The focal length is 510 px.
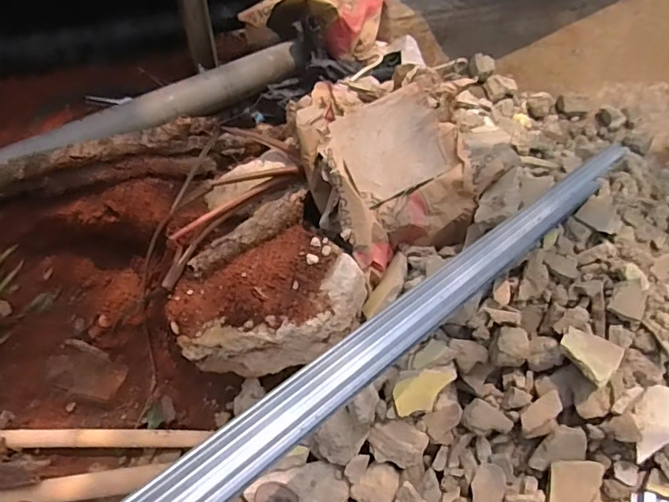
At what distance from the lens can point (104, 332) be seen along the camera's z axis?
1.365 meters

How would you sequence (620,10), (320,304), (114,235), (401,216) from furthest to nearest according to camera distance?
(620,10), (114,235), (401,216), (320,304)

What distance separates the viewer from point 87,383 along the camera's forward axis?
4.240 ft

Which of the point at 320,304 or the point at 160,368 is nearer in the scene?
the point at 320,304

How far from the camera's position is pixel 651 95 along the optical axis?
1.847 metres

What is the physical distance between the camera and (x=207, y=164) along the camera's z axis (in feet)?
4.428

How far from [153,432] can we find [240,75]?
3.331ft

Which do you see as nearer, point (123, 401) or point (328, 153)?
point (328, 153)

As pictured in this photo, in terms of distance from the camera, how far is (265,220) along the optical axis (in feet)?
3.979

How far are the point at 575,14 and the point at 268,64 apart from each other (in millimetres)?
1290

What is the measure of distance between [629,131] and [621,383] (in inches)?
41.52

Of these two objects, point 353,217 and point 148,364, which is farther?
point 148,364

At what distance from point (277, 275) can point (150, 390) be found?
0.493 metres

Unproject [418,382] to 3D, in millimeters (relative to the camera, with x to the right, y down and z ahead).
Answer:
(186, 291, 1137)

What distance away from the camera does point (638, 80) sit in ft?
6.184

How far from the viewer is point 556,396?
107.2 cm

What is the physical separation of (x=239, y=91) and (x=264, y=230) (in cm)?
53.0

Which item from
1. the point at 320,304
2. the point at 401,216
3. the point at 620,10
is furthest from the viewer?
the point at 620,10

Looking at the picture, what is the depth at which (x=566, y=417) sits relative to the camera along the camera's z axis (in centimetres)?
109.6

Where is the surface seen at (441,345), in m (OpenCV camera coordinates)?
(0.245, 0.217, 1.173)

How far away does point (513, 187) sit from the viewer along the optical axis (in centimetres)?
116.6

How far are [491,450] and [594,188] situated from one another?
66.9 centimetres

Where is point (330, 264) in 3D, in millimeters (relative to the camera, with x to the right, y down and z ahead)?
(-9, 30, 1125)
